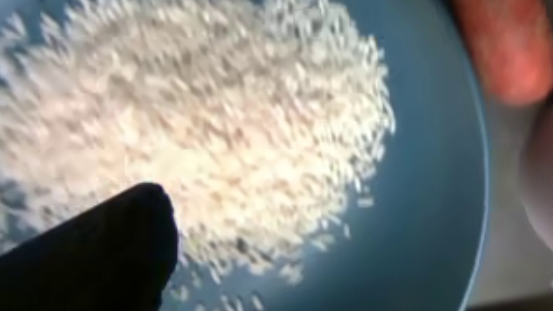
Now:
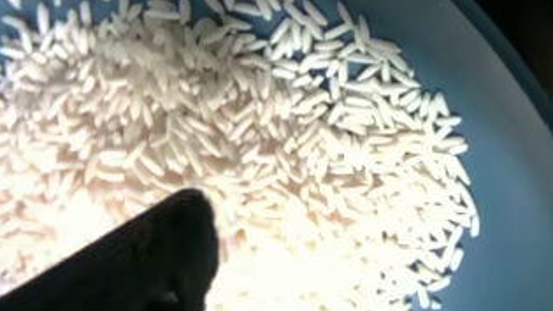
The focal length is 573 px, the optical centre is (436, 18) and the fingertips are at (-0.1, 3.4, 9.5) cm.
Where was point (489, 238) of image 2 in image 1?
[403, 134]
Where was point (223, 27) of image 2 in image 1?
out of view
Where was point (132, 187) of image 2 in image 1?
[167, 99]
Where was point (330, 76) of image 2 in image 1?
[300, 28]
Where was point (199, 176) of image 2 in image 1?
[214, 91]
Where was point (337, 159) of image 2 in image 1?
[305, 81]
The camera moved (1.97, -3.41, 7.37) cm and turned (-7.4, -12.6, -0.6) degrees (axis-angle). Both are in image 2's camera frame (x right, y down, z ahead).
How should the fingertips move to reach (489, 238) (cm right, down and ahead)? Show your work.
Match in image 1: (403, 134)
Lens distortion: small
With the camera's turn undone = (403, 134) rotated by (7.4, 12.6, 0.6) degrees = (529, 59)
Parallax in y = 59 - 238 = -179 px
Pixels from centre = 59 - 18 = 41 px
Depth = (focal length * move down - pixels from centre * move ahead) / parallax = (573 * (-3.41) - 41 * 7.37) / (-179) = (-1953.93 - 302.17) / (-179) = -2256.1 / (-179) = 12.6 cm
Right of the camera = (x - centre x) * depth / focal length = (489 - 436) * 12.6 / 573 = 1.2 cm
Down from the camera = (y - centre y) * depth / focal length = (238 - 18) * 12.6 / 573 = 4.8 cm
From the fingertips = (right, down, depth) - fingertips = (1.2, 4.8, 12.6) - (-0.1, 3.4, 9.5) = (1.3, 1.4, 3.1) cm
Between the fingers? no
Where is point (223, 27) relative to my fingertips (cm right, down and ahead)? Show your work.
Match in image 1: out of view, so can't triangulate
Depth ~ 11.8 cm
Right of the camera = (x - centre x) * depth / focal length = (223 - 436) * 11.8 / 573 = -4.4 cm
Down from the camera = (y - centre y) * depth / focal length = (27 - 18) * 11.8 / 573 = 0.2 cm
From the fingertips = (right, down, depth) - fingertips = (-4.4, 0.2, 11.8) - (-0.1, 3.4, 9.5) = (-4.3, -3.2, 2.3) cm
Between the fingers? no
